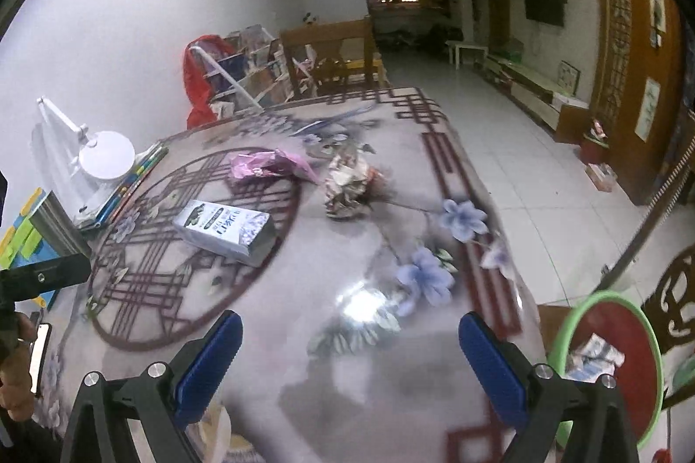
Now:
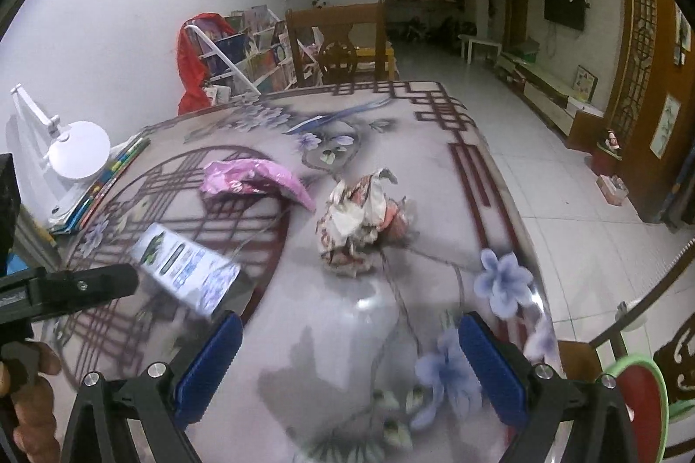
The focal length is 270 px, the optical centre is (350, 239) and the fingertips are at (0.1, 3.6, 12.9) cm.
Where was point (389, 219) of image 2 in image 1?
[371, 175]
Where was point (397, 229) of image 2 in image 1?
[378, 185]
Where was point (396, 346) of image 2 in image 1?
[381, 261]
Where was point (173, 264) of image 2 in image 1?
[215, 221]
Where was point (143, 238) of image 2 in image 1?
[185, 210]
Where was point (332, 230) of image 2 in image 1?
[333, 185]
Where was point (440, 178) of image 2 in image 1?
[414, 157]
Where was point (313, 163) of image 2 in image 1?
[316, 154]
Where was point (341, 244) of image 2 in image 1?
[339, 192]
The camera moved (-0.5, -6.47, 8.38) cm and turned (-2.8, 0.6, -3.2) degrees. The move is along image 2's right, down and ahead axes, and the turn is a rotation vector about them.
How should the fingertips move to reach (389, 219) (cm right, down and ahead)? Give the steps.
Same point in image 1: (371, 175)
Lens distortion: small
With the camera's turn undone = (371, 175) rotated by (2.8, -0.6, 3.2) degrees = (372, 162)
Shift in y = 162 − 219 = -57 px
Pixels from centre = 162 − 239 = -77 px
Depth = (focal length × move down − pixels from centre × move ahead) ÷ shift = (270 × (-6.47) − (-77) × 8.38) ÷ (-57) = (-1746.9 − (-645.26)) ÷ (-57) = -1101.64 ÷ (-57) = 19.3 cm
Right of the camera = (x − centre x) × depth ÷ focal length = (389 − 350) × 19.3 ÷ 270 = 2.8 cm
Down from the camera = (y − centre y) × depth ÷ focal length = (219 − 239) × 19.3 ÷ 270 = -1.4 cm
Offset = (right, down, depth) − fingertips = (2.8, -1.4, 19.3) − (0.1, 3.6, 12.9) = (2.7, -5.0, 6.4) cm
Would the fingertips close on that exact spot? no
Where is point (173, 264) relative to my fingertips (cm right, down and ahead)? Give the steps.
Same point in image 1: (215, 221)
Lens distortion: too large to triangulate
Estimated depth ≈ 19.6 cm
Right of the camera ≈ -15.2 cm
Down from the camera ≈ 2.1 cm
Offset = (right, down, depth) − fingertips = (-15.2, 2.1, 19.6) − (0.1, 3.6, 12.9) = (-15.3, -1.5, 6.7) cm
Would the fingertips close on that exact spot? no
